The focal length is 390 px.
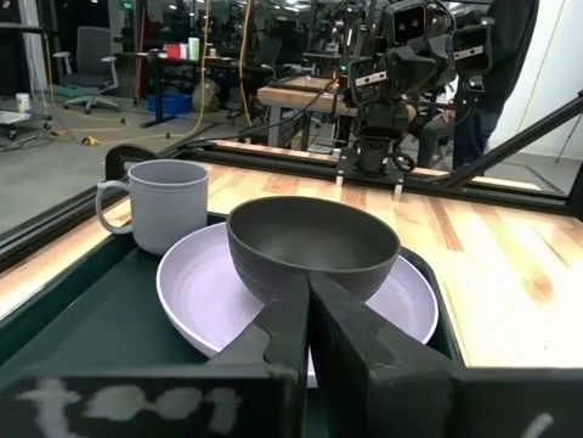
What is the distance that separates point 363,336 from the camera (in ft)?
0.228

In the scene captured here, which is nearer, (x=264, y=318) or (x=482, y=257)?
(x=264, y=318)

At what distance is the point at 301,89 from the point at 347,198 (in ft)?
5.583

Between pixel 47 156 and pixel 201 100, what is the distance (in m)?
1.968

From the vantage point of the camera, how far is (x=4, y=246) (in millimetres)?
390

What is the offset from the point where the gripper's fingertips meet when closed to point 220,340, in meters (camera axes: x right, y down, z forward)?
(-0.063, 0.078, 0.205)

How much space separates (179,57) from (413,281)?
15.623 feet

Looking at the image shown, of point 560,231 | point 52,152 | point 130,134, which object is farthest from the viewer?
point 130,134

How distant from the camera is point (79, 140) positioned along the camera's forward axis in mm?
4051

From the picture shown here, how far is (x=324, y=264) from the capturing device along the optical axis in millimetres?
393

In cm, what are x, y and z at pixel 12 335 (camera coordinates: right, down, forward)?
(-21.5, 9.0, 29.1)

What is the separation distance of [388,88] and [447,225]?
229mm

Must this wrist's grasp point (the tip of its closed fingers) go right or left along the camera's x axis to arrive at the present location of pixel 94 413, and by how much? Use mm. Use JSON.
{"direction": "left", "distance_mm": 23}

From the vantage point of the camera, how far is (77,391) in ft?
0.111

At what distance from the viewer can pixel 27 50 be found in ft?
14.326

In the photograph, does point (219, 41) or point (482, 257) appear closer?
point (482, 257)

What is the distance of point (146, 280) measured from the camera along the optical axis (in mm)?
393

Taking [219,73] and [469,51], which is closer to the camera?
[469,51]

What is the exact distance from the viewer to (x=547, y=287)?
18.67 inches

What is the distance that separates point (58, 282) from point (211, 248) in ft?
0.483

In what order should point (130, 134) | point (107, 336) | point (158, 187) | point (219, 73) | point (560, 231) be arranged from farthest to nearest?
point (219, 73)
point (130, 134)
point (560, 231)
point (158, 187)
point (107, 336)

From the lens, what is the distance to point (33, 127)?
4265mm

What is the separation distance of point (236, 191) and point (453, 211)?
37.3 centimetres

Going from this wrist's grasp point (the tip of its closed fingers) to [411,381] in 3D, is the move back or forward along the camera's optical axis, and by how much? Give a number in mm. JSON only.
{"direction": "back", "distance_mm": 61}

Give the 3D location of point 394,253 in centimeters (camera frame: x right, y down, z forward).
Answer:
(8.4, 2.8, 32.6)

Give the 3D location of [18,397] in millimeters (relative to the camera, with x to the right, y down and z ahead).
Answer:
(-24, 16, 34)

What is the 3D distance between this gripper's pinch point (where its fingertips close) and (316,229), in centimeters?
30.1
